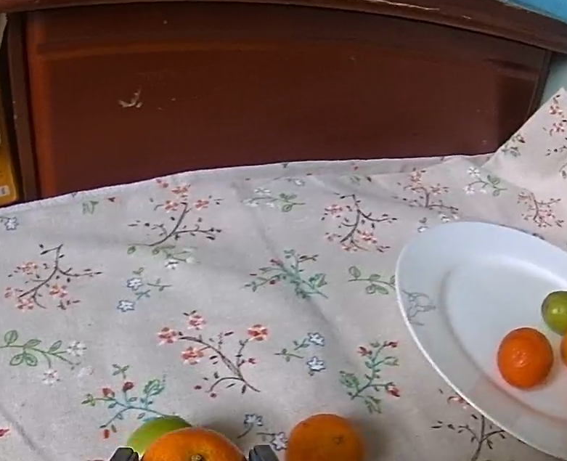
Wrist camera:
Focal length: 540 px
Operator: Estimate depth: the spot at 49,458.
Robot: 193 mm
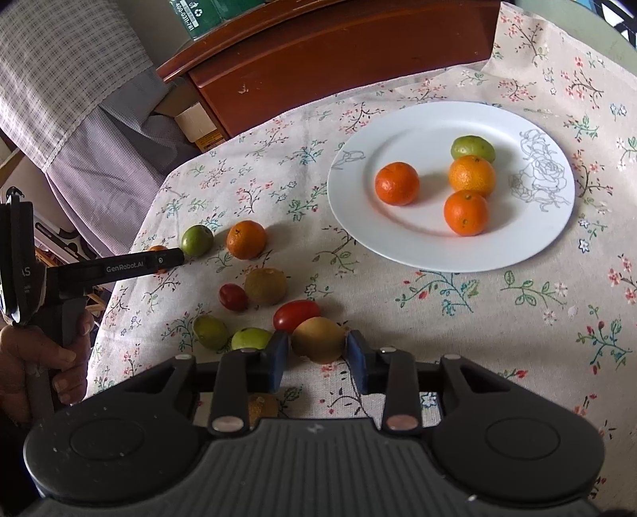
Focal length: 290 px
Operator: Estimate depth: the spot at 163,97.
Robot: 522 mm
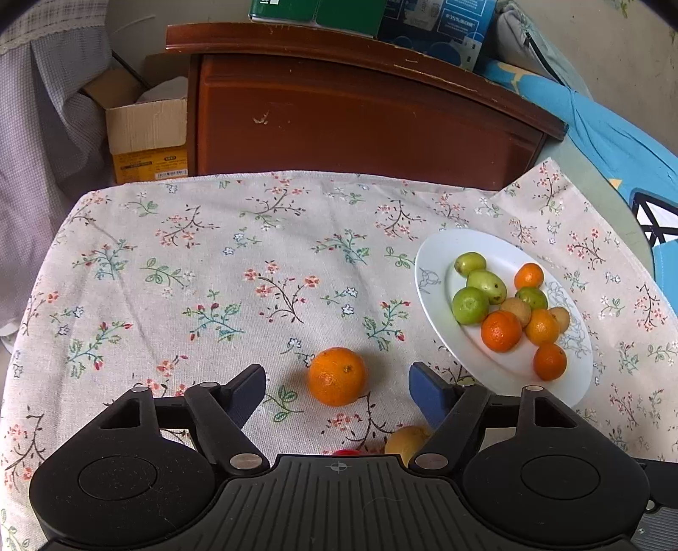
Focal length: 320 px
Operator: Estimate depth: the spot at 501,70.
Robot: 409 mm
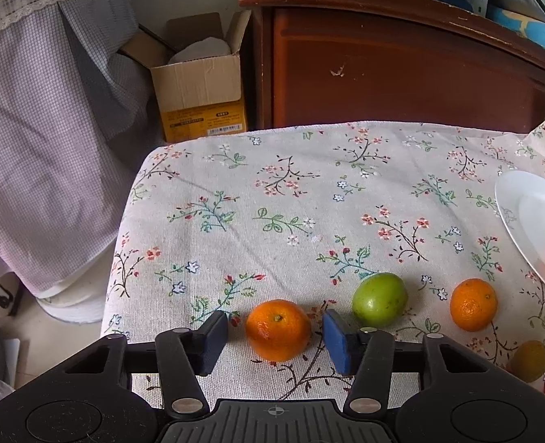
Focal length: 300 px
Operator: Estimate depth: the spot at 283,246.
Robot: 207 mm
